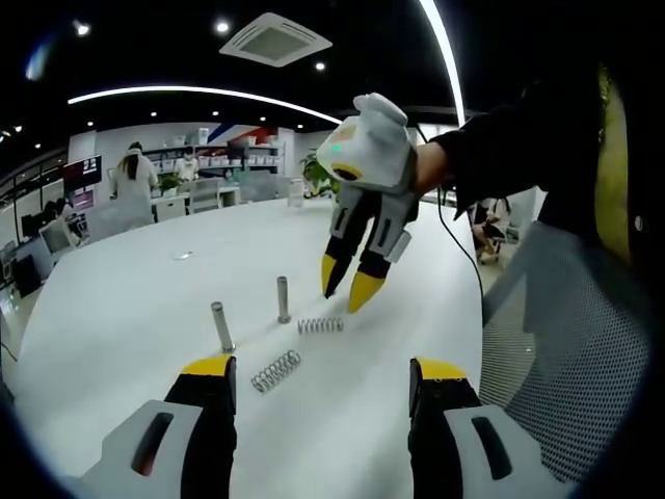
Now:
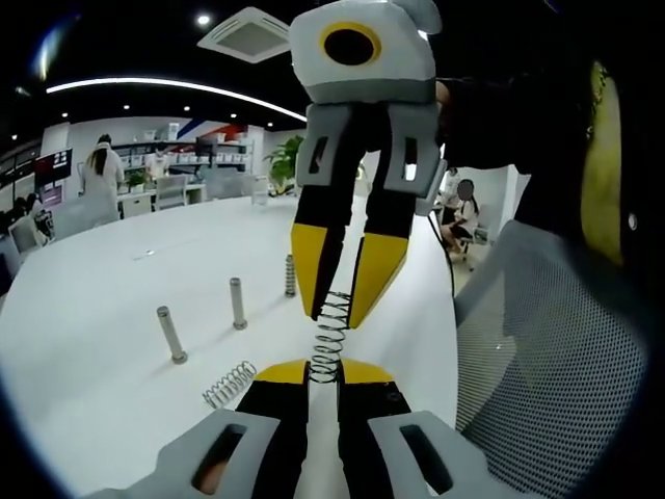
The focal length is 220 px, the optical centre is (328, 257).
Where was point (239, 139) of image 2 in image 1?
[270, 142]
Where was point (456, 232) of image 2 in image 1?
[489, 231]
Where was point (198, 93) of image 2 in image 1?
[226, 98]
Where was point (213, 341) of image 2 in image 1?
[260, 333]
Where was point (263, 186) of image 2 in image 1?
[298, 189]
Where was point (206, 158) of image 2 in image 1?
[238, 161]
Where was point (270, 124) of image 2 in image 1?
[300, 126]
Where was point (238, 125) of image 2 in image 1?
[268, 128]
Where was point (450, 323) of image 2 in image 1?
[478, 321]
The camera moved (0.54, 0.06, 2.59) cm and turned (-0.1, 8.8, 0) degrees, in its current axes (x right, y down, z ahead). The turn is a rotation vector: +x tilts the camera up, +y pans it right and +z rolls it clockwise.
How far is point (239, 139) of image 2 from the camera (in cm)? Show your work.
Same point in image 1: (270, 142)
Lens distortion: too large to triangulate
Depth: about 502.2 cm
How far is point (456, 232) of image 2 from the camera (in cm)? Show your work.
Same point in image 1: (489, 231)
Lens distortion: too large to triangulate
Depth: about 291.5 cm
